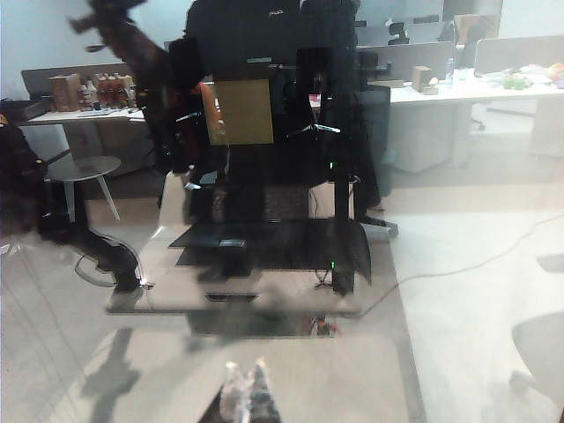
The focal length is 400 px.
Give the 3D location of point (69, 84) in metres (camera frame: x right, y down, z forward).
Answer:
(-1.932, -1.117, 3.570)

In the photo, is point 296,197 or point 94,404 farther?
point 296,197

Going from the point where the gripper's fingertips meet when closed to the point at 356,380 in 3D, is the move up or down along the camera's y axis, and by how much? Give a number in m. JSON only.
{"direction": "down", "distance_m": 0.329}

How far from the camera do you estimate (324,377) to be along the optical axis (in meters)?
0.88

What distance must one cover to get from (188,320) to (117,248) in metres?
0.27

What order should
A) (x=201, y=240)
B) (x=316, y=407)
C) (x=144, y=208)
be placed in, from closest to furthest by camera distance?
(x=316, y=407) < (x=201, y=240) < (x=144, y=208)

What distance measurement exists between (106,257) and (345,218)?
717 millimetres

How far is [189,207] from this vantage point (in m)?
1.49

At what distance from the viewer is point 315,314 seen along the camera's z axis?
1.04m

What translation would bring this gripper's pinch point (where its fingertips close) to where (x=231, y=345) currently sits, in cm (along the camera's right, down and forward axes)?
(-12.7, 29.3, 88.1)

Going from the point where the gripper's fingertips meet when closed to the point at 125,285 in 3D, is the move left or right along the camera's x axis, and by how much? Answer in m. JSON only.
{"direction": "left", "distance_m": 0.454}

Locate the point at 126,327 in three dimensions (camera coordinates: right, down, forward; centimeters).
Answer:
(-42.4, 31.0, 106.2)

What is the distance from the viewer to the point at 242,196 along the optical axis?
4.882ft

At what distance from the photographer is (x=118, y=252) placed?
1.09 meters

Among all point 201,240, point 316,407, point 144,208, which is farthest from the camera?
point 144,208

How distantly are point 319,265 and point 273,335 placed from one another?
272 millimetres

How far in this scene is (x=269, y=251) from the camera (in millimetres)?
1220

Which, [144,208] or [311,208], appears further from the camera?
[144,208]

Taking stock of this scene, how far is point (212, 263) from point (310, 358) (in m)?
0.47

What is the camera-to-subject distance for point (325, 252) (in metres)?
1.22

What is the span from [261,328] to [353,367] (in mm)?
255

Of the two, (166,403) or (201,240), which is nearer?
(166,403)

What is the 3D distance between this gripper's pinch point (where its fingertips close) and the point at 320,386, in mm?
834

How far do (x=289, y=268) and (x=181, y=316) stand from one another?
1.111ft

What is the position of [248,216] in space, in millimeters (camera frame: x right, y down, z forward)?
(-138, 23, 1447)

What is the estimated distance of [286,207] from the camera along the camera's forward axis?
1.45 metres

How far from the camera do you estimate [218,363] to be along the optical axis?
0.93 meters
